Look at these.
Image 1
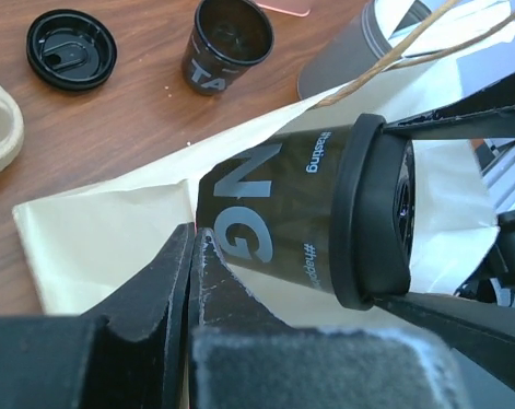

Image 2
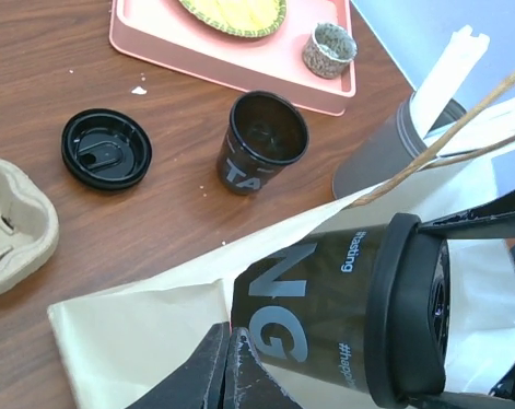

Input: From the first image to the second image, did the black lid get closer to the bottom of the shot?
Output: yes
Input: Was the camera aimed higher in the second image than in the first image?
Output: yes
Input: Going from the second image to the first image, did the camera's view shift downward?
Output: yes
